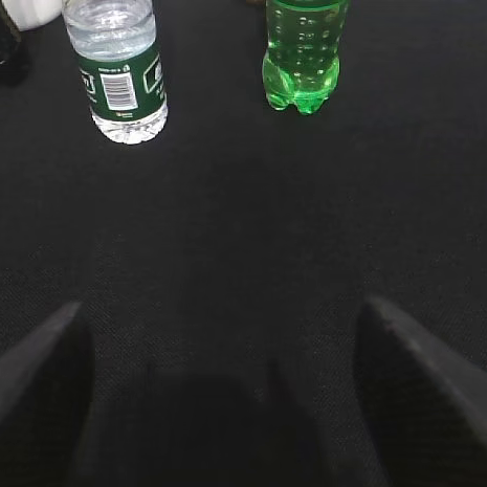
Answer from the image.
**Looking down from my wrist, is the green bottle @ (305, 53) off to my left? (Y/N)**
N

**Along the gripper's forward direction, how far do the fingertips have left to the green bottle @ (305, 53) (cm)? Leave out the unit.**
29

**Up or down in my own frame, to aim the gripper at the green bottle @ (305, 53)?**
up

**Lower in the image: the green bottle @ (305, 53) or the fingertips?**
the fingertips

